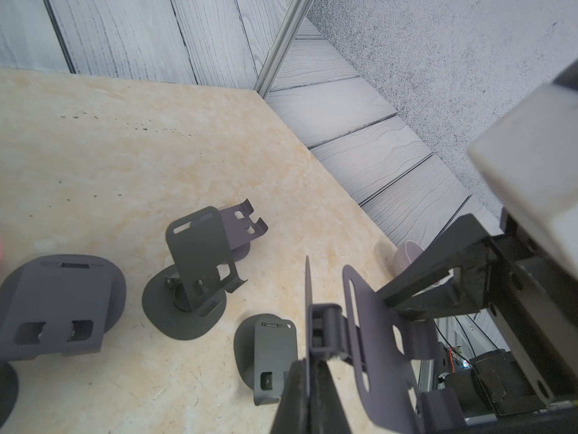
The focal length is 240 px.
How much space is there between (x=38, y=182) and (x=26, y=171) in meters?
0.015

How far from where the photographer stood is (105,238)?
10.41 inches

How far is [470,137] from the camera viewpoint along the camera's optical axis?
1.735 feet

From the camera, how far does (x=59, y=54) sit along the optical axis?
14.74 inches

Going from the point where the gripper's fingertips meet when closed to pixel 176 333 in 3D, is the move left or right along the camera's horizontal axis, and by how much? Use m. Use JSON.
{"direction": "left", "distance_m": 0.118}

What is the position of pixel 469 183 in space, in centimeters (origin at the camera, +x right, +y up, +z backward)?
(42.6, 7.3, -55.4)

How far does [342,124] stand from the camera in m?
0.660

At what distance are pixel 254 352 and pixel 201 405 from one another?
0.204 ft

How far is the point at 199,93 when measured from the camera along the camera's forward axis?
1.760 ft

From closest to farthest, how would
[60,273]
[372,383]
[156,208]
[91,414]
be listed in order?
[372,383]
[91,414]
[60,273]
[156,208]

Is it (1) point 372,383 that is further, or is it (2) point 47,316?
(2) point 47,316

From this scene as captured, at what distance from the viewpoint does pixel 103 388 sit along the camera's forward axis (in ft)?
0.640

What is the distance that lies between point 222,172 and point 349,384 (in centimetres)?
36.3

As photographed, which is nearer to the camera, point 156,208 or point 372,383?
point 372,383

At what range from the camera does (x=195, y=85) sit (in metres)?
0.545

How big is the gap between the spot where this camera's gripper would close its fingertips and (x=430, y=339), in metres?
0.081

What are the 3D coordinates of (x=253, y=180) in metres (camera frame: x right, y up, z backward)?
(-0.066, 0.062, -0.464)

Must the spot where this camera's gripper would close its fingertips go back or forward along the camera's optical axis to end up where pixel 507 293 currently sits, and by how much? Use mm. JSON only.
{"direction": "forward", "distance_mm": 22}

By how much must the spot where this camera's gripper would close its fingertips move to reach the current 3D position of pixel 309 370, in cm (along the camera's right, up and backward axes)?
(0.2, 0.6, 1.1)

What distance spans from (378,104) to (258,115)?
30.2cm

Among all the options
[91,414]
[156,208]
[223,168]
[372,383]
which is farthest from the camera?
[223,168]

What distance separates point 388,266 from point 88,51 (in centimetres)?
65.7

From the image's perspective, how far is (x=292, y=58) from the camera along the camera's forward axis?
0.679 metres

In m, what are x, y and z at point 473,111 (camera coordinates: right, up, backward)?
(0.399, 0.212, -0.514)

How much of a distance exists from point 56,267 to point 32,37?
32.0cm

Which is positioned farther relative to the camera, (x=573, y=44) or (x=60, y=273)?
(x=573, y=44)

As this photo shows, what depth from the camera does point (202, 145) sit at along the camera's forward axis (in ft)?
1.448
